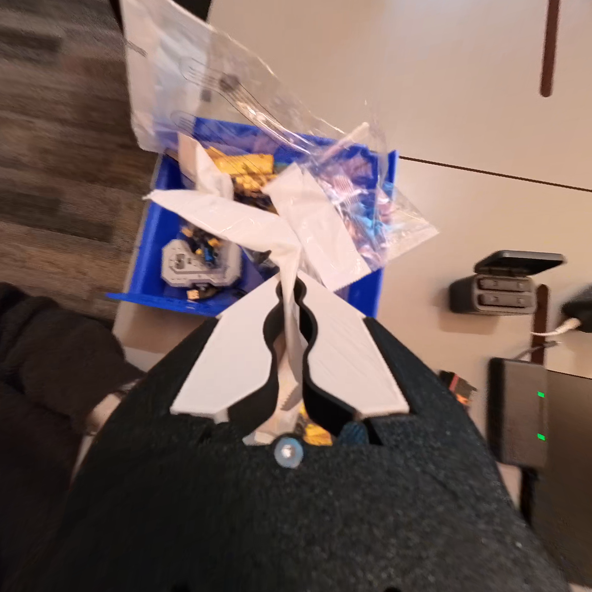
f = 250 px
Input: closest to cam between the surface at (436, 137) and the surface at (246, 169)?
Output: the surface at (246, 169)
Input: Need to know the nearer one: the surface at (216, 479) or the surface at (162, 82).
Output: the surface at (216, 479)
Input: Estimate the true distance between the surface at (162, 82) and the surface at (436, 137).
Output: 39.3cm
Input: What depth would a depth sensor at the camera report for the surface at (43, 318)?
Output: 34.0cm
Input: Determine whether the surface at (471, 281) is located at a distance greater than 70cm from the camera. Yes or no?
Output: no
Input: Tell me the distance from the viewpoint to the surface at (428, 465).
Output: 5.3cm
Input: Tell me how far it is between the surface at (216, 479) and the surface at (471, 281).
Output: 35.5cm
